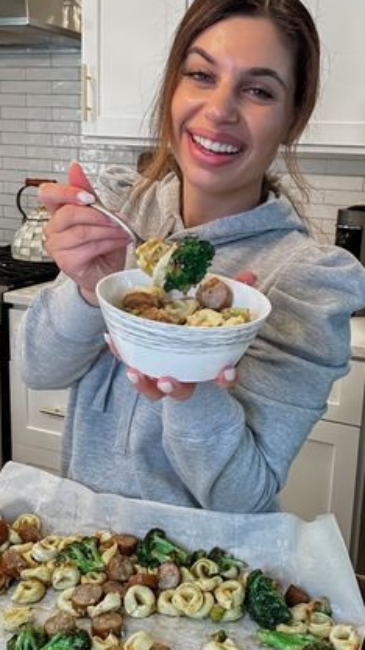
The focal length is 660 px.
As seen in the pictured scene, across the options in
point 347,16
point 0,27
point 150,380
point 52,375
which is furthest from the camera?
point 0,27

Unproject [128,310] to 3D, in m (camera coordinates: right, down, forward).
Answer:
(-0.05, -0.01, 0.61)

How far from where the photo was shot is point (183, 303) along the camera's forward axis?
63cm

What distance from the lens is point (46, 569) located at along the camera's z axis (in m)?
0.76

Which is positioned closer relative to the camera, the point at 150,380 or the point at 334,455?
the point at 150,380

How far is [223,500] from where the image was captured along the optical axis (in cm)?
81

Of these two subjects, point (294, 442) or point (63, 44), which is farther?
point (63, 44)

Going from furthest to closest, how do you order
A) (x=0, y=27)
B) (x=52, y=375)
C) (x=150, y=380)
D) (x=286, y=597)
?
(x=0, y=27) → (x=52, y=375) → (x=286, y=597) → (x=150, y=380)

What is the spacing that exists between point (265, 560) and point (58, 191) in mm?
475

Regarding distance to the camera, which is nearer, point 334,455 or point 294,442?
point 294,442

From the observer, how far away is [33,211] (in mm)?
2377

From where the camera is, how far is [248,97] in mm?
806

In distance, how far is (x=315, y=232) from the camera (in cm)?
206

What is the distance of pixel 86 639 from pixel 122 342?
1.00ft

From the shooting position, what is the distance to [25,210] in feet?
8.40

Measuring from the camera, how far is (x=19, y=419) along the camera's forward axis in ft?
6.85

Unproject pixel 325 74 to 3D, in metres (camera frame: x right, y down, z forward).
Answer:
(0.38, -0.66, 1.67)

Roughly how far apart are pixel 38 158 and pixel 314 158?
1.07 meters

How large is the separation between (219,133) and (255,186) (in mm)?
158

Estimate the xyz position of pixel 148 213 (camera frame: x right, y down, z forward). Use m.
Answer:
(-0.05, -0.17, 1.01)

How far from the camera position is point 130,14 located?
1.88 m

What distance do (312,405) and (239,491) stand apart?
143mm

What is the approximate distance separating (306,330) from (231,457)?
0.65 feet
